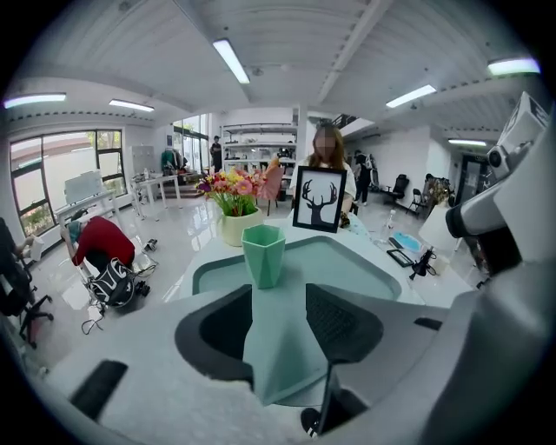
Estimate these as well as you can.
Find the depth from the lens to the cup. About 172 mm
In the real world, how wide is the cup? About 54 mm
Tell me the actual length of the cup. About 106 mm
